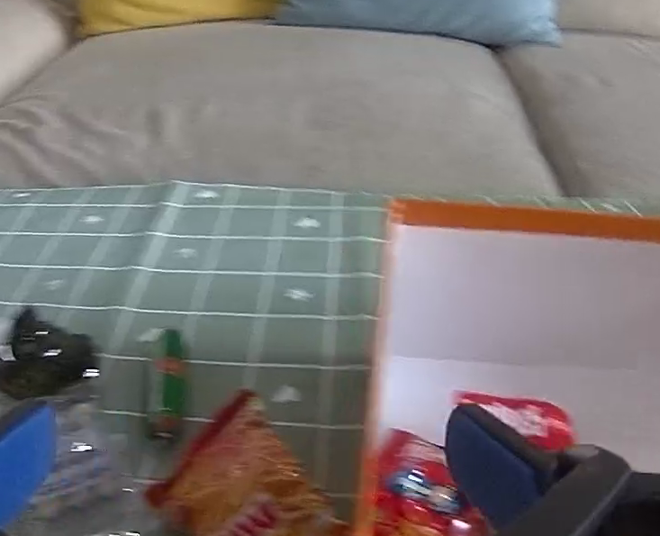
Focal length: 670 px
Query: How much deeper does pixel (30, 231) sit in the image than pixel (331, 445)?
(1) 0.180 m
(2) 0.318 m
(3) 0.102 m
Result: (1)
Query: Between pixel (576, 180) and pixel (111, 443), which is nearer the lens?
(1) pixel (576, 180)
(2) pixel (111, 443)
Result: (2)
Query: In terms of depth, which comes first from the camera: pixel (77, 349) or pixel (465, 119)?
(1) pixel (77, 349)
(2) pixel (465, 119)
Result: (1)
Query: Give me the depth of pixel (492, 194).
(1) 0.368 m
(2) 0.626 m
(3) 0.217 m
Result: (2)
